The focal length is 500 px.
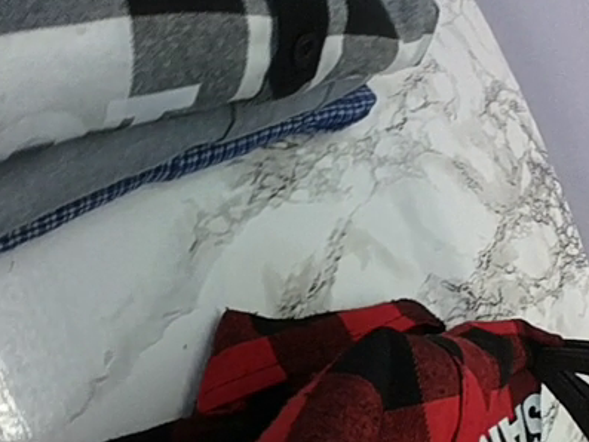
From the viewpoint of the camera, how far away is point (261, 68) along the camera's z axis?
154 mm

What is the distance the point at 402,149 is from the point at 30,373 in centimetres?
26.4

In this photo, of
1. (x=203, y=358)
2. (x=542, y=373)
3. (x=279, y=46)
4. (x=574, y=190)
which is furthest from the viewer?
(x=574, y=190)

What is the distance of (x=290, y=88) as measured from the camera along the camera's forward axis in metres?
0.17

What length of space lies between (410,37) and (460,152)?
0.19 metres

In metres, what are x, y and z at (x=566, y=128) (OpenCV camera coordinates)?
(0.329, -0.116, 0.542)

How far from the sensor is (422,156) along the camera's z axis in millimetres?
344

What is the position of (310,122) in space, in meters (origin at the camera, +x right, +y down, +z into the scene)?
(0.008, -0.050, 0.250)

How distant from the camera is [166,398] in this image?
18.6 centimetres

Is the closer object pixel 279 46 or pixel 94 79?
pixel 94 79

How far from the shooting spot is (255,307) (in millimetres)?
224

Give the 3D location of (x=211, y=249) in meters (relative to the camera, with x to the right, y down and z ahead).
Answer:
(-0.037, 0.013, 0.219)

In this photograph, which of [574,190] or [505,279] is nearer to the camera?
[505,279]

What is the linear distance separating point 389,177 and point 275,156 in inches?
3.52

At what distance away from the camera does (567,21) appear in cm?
50.8

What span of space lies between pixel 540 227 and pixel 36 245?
432mm

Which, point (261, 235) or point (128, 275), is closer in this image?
point (128, 275)

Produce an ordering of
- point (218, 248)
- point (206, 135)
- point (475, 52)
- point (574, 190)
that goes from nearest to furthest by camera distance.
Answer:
point (206, 135) < point (218, 248) < point (475, 52) < point (574, 190)

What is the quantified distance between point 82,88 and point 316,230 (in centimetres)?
16.4

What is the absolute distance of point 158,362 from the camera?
0.19m

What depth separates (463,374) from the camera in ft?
0.58

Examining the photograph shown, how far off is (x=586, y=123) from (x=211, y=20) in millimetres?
543

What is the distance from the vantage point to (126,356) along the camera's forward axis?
182 millimetres
